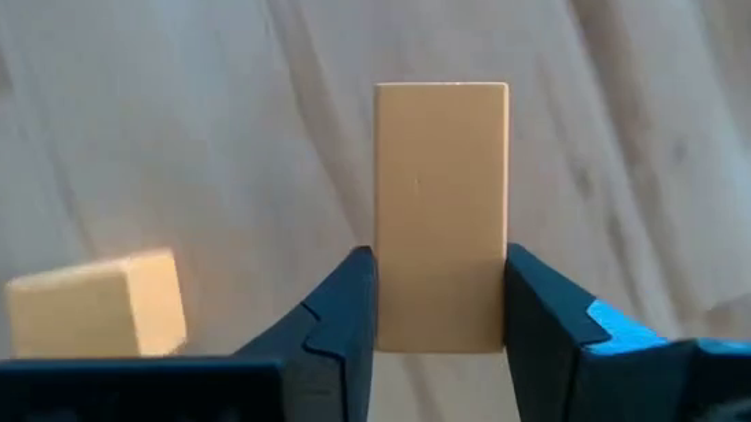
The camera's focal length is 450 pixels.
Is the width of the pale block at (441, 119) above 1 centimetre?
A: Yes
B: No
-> A
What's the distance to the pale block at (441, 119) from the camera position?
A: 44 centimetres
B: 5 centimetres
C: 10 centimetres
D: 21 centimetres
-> C
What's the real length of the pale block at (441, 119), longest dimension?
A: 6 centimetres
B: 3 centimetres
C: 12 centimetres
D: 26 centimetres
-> A
